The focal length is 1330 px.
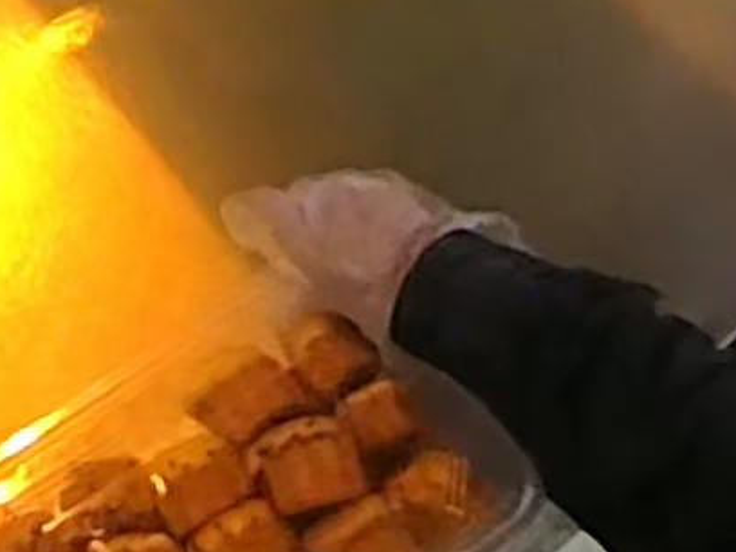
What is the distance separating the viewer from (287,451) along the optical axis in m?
0.563

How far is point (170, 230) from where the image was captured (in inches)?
26.33

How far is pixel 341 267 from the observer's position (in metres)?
0.564

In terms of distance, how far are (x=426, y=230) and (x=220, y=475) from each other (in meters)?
0.133

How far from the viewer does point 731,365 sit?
0.507 m

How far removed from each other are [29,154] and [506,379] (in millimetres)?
295

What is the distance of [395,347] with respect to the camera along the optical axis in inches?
22.07

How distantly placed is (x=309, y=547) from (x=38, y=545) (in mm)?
116

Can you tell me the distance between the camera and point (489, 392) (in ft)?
1.772

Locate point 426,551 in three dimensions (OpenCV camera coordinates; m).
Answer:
(0.024, 0.116, 0.567)

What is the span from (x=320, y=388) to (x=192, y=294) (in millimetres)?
101

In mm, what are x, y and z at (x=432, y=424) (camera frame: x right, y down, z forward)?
(26, 63, 575)

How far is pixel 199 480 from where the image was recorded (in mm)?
550

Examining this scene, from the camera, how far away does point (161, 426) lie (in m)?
0.585

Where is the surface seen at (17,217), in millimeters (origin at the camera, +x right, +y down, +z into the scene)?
(-181, -30, 673)

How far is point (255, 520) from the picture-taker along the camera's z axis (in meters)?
0.554
